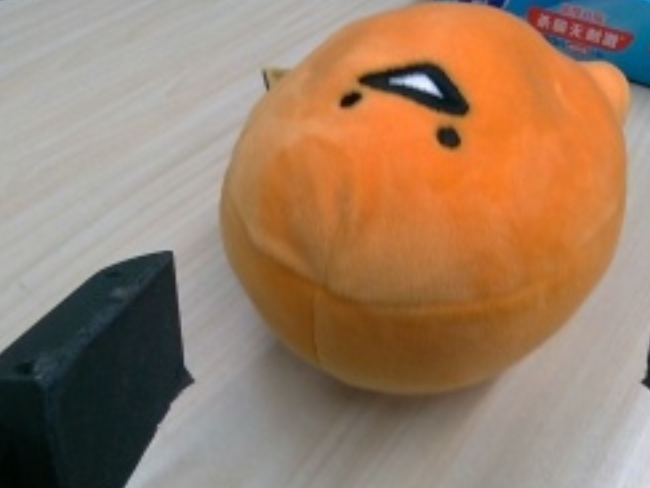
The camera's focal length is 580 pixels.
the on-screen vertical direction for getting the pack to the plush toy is down
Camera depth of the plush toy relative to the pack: closer.
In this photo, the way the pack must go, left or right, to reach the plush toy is left.
